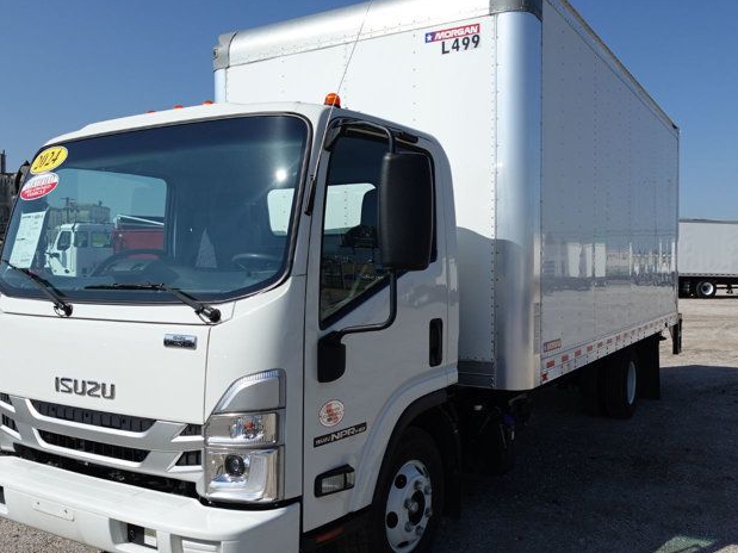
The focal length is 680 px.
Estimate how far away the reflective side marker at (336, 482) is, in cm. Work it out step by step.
Opposite edges: (314, 488), (354, 474)
Real span across the view ≈ 16.1 cm
Apparent span = √((354 − 314)² + (488 − 474)²) = 42 px
Distance = focal length × real span / apparent span = 680 × 16.1 / 42 = 260.7 cm
